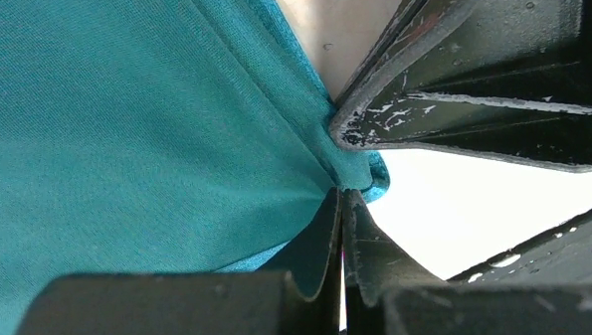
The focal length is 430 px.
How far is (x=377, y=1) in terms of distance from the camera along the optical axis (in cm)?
13.1

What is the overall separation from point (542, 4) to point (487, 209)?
0.12m

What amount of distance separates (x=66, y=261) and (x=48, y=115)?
0.195 ft

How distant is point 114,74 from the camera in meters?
0.13

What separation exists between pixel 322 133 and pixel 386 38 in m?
0.04

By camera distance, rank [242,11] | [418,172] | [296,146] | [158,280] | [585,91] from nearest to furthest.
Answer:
[158,280]
[585,91]
[242,11]
[296,146]
[418,172]

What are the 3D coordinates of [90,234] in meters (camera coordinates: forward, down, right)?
(0.163, 0.023, -0.073)

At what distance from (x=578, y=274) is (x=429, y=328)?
24.1 centimetres

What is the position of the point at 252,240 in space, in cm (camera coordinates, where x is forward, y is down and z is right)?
(17.2, 2.8, -1.6)

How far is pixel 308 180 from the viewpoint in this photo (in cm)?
15.7

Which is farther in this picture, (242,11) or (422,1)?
(242,11)

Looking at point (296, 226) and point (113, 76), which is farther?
point (296, 226)

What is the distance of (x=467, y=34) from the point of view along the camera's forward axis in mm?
95

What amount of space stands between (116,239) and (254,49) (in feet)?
0.29

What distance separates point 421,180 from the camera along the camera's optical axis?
0.17 meters

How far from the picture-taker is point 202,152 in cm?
14.7

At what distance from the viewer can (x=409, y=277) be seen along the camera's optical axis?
3.05 inches

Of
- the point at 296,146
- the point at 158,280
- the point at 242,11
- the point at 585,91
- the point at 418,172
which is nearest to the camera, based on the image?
the point at 158,280

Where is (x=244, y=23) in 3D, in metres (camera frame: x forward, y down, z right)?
(0.126, -0.042, -0.015)

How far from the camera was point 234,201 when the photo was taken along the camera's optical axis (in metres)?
0.16

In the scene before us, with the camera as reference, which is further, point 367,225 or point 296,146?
point 296,146

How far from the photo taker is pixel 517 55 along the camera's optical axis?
0.10 metres

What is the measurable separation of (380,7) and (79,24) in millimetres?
88
